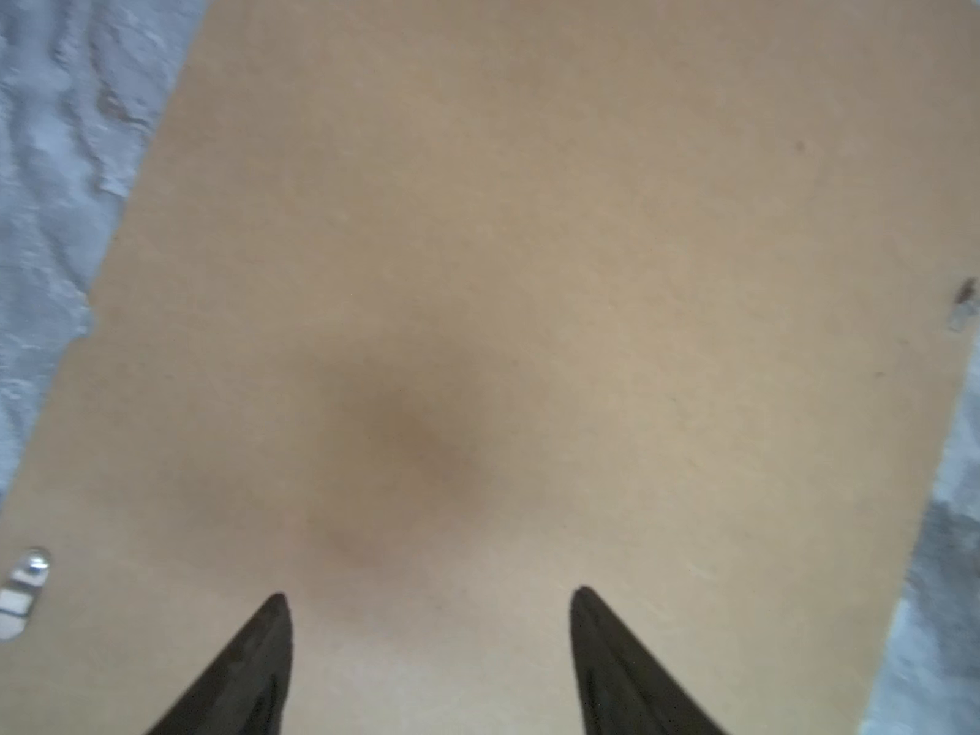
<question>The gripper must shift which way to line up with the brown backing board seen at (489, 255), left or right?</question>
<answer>right</answer>
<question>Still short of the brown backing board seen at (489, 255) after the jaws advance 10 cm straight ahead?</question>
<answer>no</answer>
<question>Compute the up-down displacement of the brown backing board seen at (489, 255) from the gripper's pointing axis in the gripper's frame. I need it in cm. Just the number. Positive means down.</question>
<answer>-6.0</answer>
